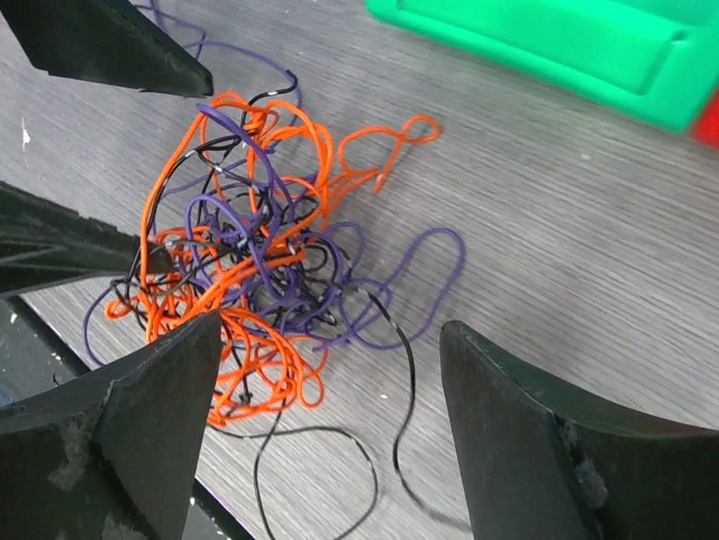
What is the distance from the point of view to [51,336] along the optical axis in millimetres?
321

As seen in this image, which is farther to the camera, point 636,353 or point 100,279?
point 100,279

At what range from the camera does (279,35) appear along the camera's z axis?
0.243 meters

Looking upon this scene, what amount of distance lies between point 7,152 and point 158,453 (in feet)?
1.154

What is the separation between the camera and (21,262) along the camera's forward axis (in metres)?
0.165

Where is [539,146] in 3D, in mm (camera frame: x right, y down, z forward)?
(70, -48, 192)

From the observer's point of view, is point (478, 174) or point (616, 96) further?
point (478, 174)

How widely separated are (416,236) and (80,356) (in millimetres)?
238

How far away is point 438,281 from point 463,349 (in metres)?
0.086

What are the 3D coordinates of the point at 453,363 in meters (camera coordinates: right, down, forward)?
(0.025, 0.025, 0.132)

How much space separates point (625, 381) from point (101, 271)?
0.193 m

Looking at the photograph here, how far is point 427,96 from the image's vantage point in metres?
0.210

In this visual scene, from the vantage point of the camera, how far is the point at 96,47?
0.187m

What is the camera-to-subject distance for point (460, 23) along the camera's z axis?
170mm

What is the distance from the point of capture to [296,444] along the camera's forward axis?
0.776 ft

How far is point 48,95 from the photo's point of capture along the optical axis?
32.3cm

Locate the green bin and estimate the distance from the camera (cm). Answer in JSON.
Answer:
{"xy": [578, 45], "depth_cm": 15.1}

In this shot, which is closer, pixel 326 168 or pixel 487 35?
pixel 487 35
